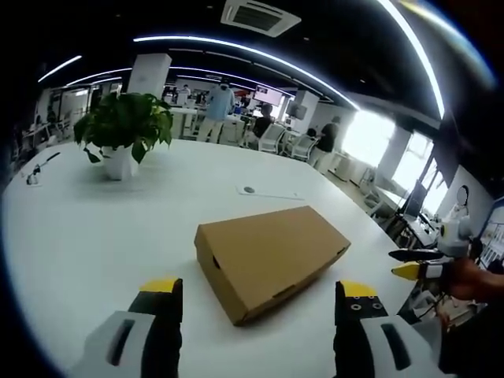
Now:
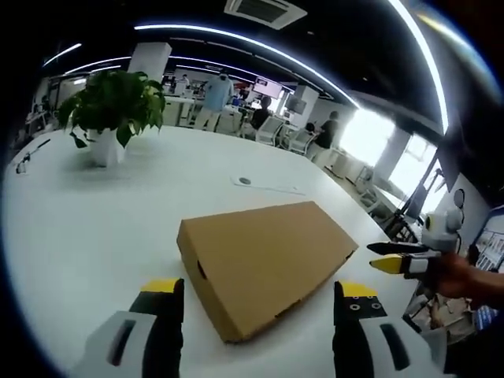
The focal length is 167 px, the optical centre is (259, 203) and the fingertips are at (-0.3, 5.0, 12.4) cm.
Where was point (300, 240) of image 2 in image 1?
[296, 239]
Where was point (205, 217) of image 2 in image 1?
[218, 222]
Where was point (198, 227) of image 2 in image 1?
[213, 230]
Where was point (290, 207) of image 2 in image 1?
[289, 212]
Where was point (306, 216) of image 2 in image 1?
[303, 218]
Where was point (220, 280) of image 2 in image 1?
[231, 269]
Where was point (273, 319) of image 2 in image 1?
[272, 299]
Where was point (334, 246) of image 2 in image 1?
[326, 243]
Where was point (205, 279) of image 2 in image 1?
[219, 269]
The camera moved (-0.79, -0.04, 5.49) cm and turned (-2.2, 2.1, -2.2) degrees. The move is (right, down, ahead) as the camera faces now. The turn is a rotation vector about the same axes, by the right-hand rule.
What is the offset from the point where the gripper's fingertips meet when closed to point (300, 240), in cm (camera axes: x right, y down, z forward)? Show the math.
Same point in image 1: (296, 239)
Lens distortion: small
With the camera's turn undone = (296, 239) rotated by (2.2, -2.1, 2.2) degrees = (288, 233)
Parallax in x = 288 - 300 = -12 px
Pixels from centre = 288 - 259 = 29 px
Depth = (focal length · move right - pixels from centre · move ahead) / parallax = (167 · (-0.79) - 29 · 5.49) / (-12) = (-131.93 - 159.21) / (-12) = -291.14 / (-12) = 24.3 cm
Right of the camera ≈ 6.2 cm
Down from the camera ≈ 5.6 cm
From the fingertips = (right, down, depth) - fingertips = (6.2, 5.6, 24.3) - (-0.3, 5.0, 12.4) = (6.5, 0.6, 11.9) cm
If I closed now, would that point be between the fingertips? no
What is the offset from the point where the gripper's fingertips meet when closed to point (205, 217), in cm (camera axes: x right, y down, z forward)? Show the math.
Same point in image 1: (218, 222)
Lens distortion: small
With the camera's turn undone = (218, 222) rotated by (2.2, -2.1, 2.2) degrees = (211, 214)
Parallax in x = 211 - 205 = 6 px, too small to triangulate
Estimated depth ≈ 21.6 cm
Right of the camera ≈ -7.3 cm
Down from the camera ≈ 1.9 cm
From the fingertips = (right, down, depth) - fingertips = (-7.3, 1.9, 21.6) - (-0.3, 5.0, 12.4) = (-7.0, -3.1, 9.2) cm
If I closed now, would that point be between the fingertips? no
